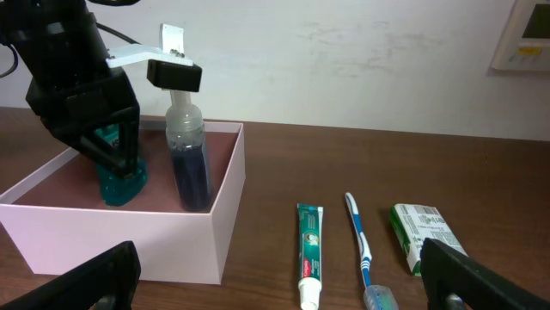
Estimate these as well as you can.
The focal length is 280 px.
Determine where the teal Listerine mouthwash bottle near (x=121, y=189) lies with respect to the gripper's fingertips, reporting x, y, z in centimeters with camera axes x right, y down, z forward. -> [-19.8, 1.1, 26.9]
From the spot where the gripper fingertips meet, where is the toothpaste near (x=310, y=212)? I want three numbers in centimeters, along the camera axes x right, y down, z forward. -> [4.9, 3.9, 26.0]
